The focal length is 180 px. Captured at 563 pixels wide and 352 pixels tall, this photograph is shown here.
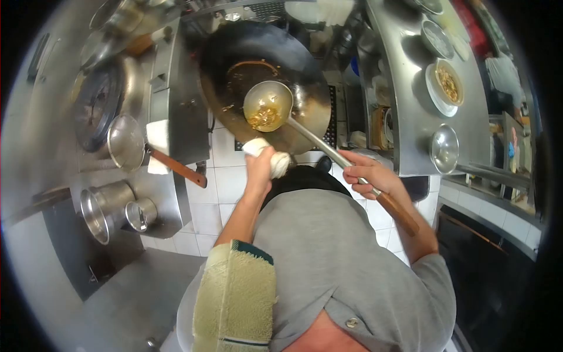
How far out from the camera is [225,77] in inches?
17.25

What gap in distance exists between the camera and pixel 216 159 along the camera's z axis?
136.4 centimetres

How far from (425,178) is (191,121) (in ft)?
4.59

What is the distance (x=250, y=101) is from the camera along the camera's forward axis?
1.513ft

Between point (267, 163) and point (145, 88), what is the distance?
679 mm

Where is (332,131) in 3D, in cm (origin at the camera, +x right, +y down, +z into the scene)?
(44.3, -34.5, 124.1)

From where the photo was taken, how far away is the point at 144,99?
22.41 inches

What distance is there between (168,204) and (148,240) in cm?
173.7

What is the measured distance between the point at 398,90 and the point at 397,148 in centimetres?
18.1

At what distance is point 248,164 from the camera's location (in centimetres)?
37.7

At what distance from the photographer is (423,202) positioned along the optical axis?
0.74 meters

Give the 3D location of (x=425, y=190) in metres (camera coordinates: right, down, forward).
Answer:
(0.944, 0.079, 0.805)

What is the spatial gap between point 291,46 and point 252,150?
0.44 meters

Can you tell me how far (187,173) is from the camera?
0.47 metres

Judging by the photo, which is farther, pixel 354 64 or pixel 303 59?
pixel 354 64

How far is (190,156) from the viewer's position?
84.8 cm

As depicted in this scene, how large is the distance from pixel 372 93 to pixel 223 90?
640 mm

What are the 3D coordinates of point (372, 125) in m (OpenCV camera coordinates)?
(0.454, -0.237, 0.703)

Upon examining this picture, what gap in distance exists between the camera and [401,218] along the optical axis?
0.904 feet
